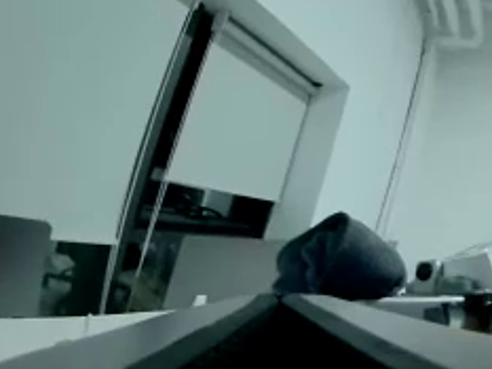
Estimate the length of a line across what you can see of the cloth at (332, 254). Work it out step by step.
Actual size ~ 9.9 cm
Edges: (279, 250), (405, 261)
Apparent size = sqrt((405 - 279)**2 + (261 - 250)**2) = 126 px
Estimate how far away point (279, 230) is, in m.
1.50
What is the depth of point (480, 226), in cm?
200.9
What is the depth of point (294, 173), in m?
1.53
